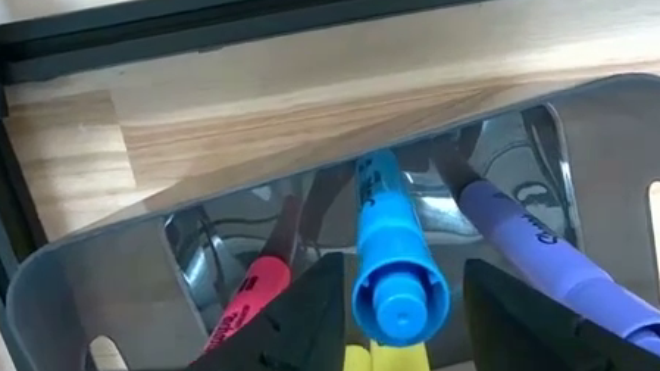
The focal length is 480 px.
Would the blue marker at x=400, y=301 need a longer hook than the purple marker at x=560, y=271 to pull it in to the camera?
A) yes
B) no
B
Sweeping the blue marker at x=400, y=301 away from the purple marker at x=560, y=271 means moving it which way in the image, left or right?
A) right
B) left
B
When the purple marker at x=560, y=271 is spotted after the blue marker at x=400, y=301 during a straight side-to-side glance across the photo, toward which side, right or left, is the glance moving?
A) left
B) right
B
